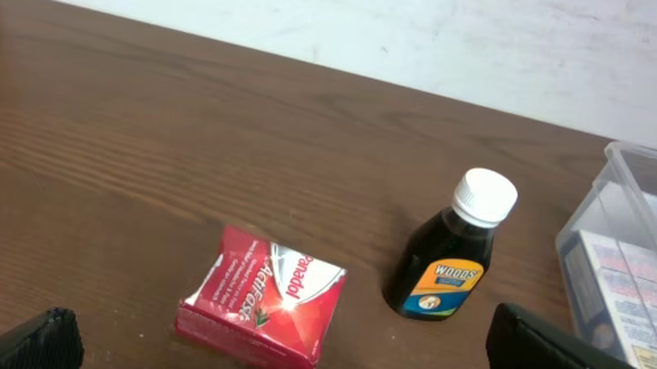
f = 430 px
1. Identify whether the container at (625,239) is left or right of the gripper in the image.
I'm going with right.
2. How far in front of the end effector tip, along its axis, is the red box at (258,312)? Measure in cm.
11.3 cm from the fingertips.
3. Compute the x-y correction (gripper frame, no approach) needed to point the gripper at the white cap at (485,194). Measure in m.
You'd move 0.115 m right and 0.040 m down.
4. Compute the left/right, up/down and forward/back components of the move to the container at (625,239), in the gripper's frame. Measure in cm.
Shift 23.2 cm right, 8.9 cm down and 16.4 cm forward.
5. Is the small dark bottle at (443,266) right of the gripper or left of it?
Easy: right.
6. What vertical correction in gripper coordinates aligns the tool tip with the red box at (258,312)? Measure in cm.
The TCP, moving up or down in the gripper frame to center on the red box at (258,312), needs to go 10.3 cm down.
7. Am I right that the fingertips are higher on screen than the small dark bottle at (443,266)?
No.
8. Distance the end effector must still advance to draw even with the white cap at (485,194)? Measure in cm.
Around 13.5 cm to go.
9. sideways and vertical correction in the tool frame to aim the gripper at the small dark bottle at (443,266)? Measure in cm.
It's 10.4 cm right and 9.2 cm down.
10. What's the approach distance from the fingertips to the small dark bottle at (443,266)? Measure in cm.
14.0 cm more.
